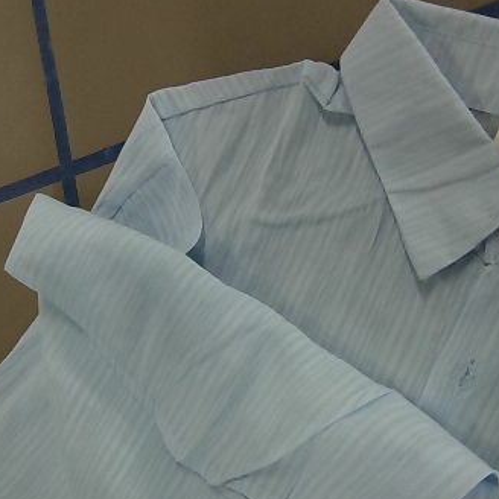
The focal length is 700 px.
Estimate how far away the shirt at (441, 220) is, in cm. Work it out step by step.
Real size ≈ 17.8 cm
Edges: (396, 388), (497, 20)
Size in the image = √((497 − 396)² + (388 − 20)²) = 382 px
Distance = focal length × real size ÷ size in the image = 700 × 17.8 ÷ 382 = 32.6 cm
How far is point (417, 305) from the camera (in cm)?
33.4
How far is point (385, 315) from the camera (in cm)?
34.1
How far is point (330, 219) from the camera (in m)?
0.356
